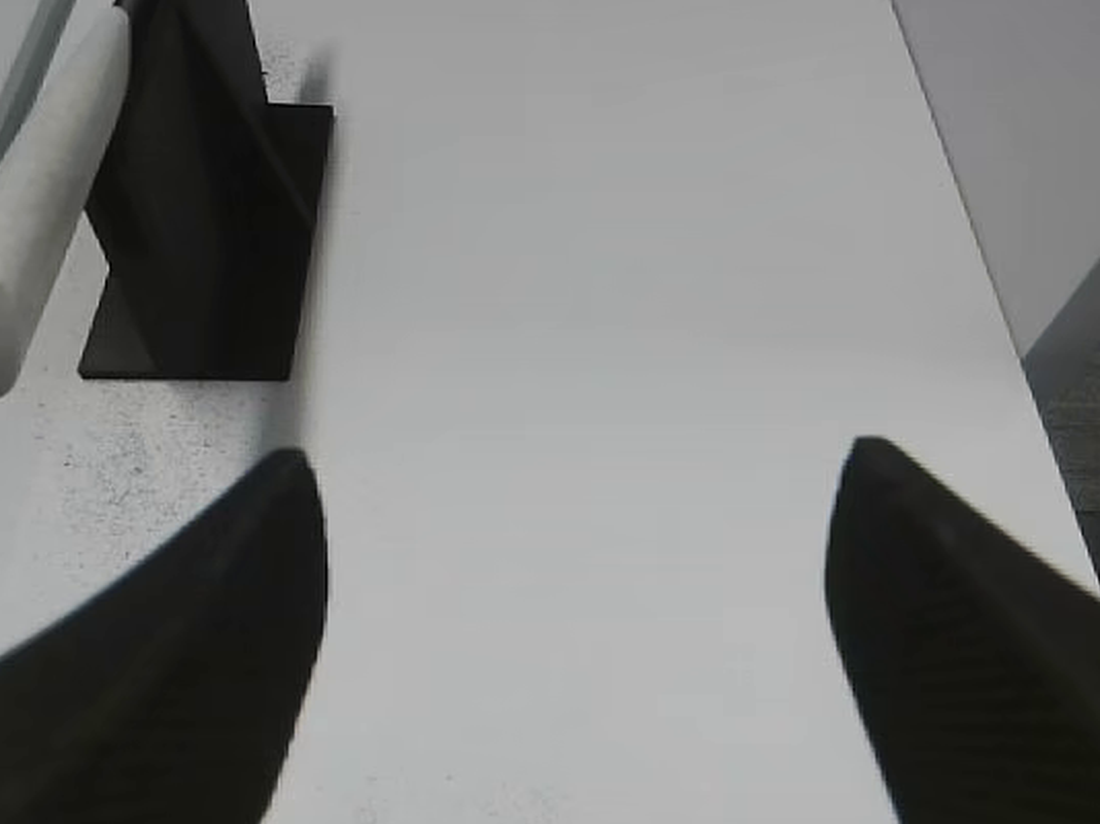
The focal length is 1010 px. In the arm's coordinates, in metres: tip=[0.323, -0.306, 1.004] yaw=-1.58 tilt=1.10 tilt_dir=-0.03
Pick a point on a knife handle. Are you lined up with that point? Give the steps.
Knife handle: pixel (36, 211)
Where the gripper would land if lowered straight down: below the picture
Gap right in the picture ~ -0.129 m
Gap up in the picture ~ 0.124 m
Picture right, in the arm's axes = (cos(yaw), sin(yaw)) = (cos(-1.58), sin(-1.58)) = (-0.009, -1.000)
Picture up, in the arm's axes = (-sin(yaw), cos(yaw)) = (1.000, -0.009)
Move = gap right * picture right + gap up * picture up = -0.129 * (-0.009, -1.000) + 0.124 * (1.000, -0.009) = (0.125, 0.128) m
New position = tip + move = (0.323, -0.306) + (0.125, 0.128) = (0.448, -0.178) m
Distance to move = sqrt(0.125**2 + 0.128**2) = 0.179 m
Lined up (within 0.02 m)? 0.179 >= 0.02, so no
